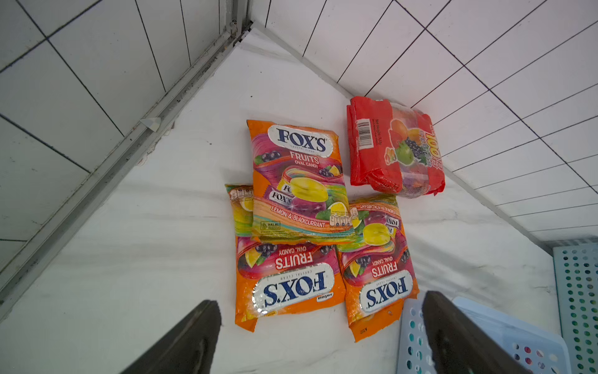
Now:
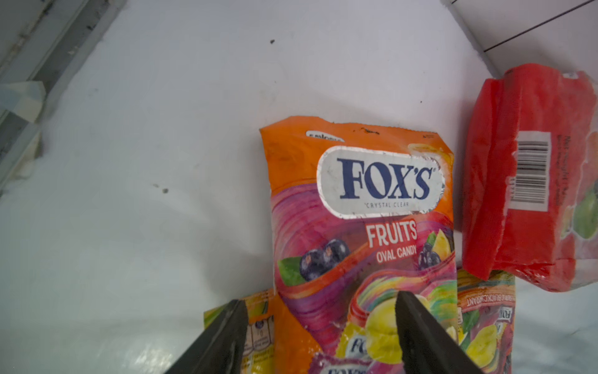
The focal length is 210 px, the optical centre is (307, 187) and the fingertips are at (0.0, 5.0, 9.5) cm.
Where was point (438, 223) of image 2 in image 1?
[332, 162]
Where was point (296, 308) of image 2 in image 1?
[260, 170]
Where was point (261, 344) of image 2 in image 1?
[248, 196]
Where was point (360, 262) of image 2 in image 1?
[287, 160]
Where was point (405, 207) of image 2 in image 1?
[312, 152]
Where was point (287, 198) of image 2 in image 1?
[256, 138]
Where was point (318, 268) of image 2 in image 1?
[268, 158]
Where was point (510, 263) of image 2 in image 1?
[365, 173]
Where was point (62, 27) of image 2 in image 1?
[169, 101]
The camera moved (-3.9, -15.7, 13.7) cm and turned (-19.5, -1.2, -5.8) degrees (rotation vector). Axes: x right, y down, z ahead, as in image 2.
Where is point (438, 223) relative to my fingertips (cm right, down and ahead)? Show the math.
In image 1: (332, 162)
Lens distortion: small
Without the rotation = (332, 162) rotated by (19.5, 1.2, 5.8) degrees = (346, 87)
Shift in y = 87 - 223 = -136 px
Pixels from centre = 87 - 187 = -100 px
Depth = (focal length * move down - pixels from centre * move ahead) / shift = (210 * (-15.7) - (-100) * 13.7) / (-136) = (-3297 - (-1370)) / (-136) = -1927 / (-136) = 14.2 cm
Right of the camera = (x - centre x) * depth / focal length = (438 - 307) * 14.2 / 210 = 8.9 cm
Down from the camera = (y - centre y) * depth / focal length = (223 - 187) * 14.2 / 210 = 2.4 cm
From the fingertips = (right, down, depth) - fingertips = (8.9, 2.4, 14.2) - (0.0, 5.0, 9.5) = (8.9, -2.6, 4.7) cm
Would closing now pinch that exact spot? no
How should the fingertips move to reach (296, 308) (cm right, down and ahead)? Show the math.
In image 1: (260, 170)
Lens distortion: small
Without the rotation = (260, 170) rotated by (19.5, 1.2, 5.8) degrees = (266, 88)
Shift in y = 88 - 308 = -220 px
Pixels from centre = 88 - 187 = -99 px
Depth = (focal length * move down - pixels from centre * move ahead) / shift = (210 * (-15.7) - (-99) * 13.7) / (-220) = (-3297 - (-1356.3)) / (-220) = -1940.7 / (-220) = 8.8 cm
Right of the camera ≈ -0.5 cm
Down from the camera ≈ 4.8 cm
From the fingertips = (right, down, depth) - fingertips = (-0.5, 4.8, 8.8) - (0.0, 5.0, 9.5) = (-0.5, -0.2, -0.7) cm
Would closing now pinch that exact spot? yes
